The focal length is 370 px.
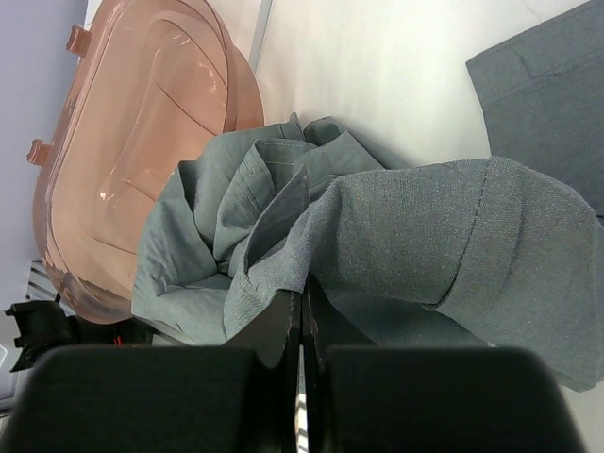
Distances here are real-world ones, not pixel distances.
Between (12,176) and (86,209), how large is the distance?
0.815 ft

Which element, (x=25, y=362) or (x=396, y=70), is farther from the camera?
(x=25, y=362)

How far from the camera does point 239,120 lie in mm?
374

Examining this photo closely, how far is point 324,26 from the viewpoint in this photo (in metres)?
0.442

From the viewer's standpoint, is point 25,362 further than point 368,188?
Yes

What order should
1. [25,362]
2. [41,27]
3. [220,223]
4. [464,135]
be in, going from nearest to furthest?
[220,223] → [464,135] → [25,362] → [41,27]

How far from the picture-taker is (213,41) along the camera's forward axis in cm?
45.6

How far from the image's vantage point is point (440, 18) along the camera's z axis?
0.373 metres

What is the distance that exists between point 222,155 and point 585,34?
33.1 cm

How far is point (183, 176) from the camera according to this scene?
369 mm

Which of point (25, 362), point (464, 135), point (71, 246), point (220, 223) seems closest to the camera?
point (220, 223)

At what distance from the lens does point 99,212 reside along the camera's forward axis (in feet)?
1.989

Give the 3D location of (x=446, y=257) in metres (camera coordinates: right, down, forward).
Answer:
(0.060, 0.011, 0.156)

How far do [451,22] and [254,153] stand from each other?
24.2 cm

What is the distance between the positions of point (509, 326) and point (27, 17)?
919mm

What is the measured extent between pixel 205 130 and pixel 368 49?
24.5 centimetres

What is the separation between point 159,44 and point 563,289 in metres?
0.582

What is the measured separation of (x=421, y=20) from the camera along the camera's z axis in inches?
15.08

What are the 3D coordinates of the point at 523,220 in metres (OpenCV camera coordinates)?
(0.089, -0.004, 0.151)

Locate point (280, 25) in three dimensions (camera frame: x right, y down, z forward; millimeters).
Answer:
(-32, -266, 474)

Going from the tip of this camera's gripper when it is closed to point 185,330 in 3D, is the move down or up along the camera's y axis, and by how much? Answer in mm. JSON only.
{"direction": "down", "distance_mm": 69}

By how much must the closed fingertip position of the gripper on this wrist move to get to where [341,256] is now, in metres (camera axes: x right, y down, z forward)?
(0.016, -0.009, 0.004)

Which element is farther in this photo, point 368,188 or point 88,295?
point 88,295

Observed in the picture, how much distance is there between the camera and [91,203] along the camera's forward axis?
603 millimetres

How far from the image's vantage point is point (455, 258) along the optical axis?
6.14 inches

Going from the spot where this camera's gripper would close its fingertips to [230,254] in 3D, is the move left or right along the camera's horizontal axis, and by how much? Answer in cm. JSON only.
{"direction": "left", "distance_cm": 7.0}

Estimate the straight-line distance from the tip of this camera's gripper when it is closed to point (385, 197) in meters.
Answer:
0.047
